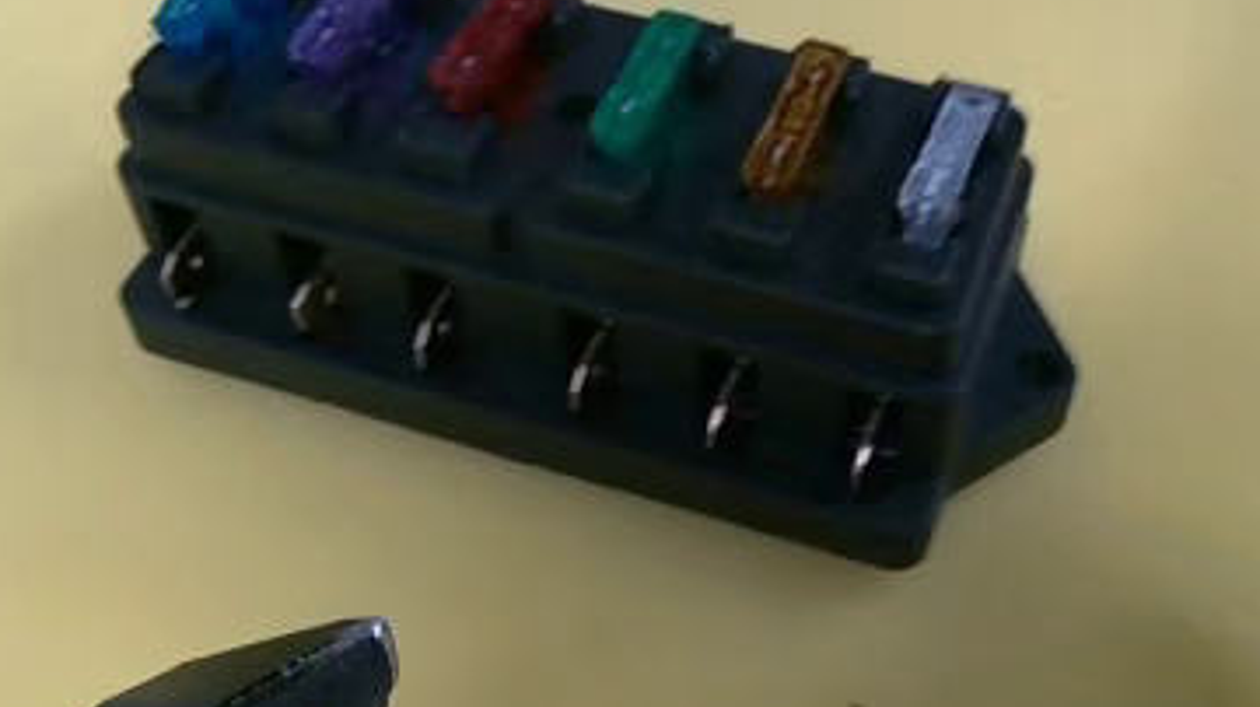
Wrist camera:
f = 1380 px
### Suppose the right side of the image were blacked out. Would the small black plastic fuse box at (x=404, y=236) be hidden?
No

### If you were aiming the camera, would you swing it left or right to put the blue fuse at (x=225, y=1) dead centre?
Left

